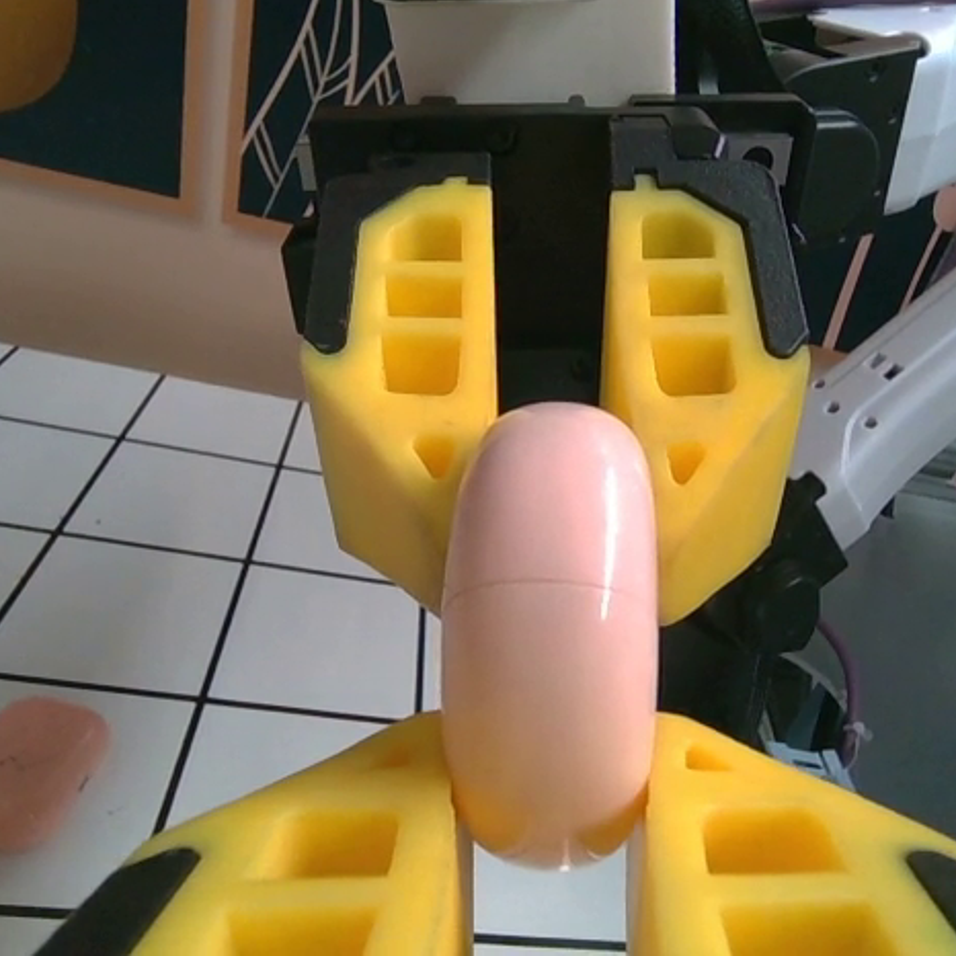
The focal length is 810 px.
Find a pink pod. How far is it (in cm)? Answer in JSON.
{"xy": [552, 628], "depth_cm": 6.9}
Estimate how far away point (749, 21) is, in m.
0.210
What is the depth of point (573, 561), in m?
0.070
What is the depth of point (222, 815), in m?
0.067
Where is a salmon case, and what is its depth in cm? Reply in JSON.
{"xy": [19, 772], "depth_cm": 29.8}
